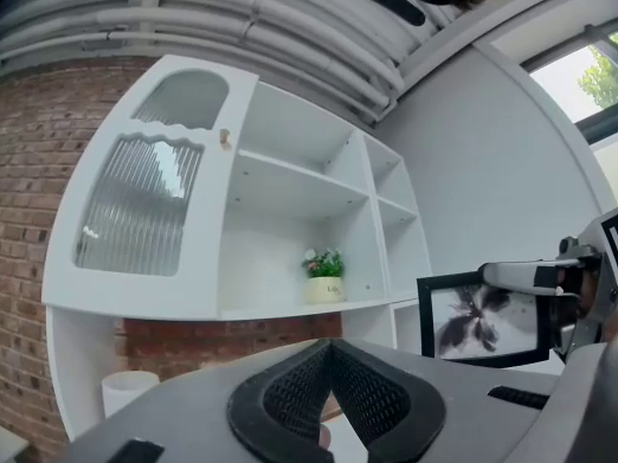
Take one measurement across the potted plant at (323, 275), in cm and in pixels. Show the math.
Real size ≈ 11.1 cm
Edge pixels: (308, 276), (343, 275)
Size in pixels = √((343 - 308)² + (276 - 275)²) = 35 px
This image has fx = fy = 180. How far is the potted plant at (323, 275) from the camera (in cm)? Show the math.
Depth = focal length × real size / size in pixels = 180 × 11.1 / 35 = 57.1 cm
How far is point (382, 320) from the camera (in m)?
0.471
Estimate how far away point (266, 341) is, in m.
0.544
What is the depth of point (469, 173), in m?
0.762
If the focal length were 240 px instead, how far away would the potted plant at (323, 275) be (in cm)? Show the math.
Depth = focal length × real size / size in pixels = 240 × 11.1 / 35 = 76.1 cm
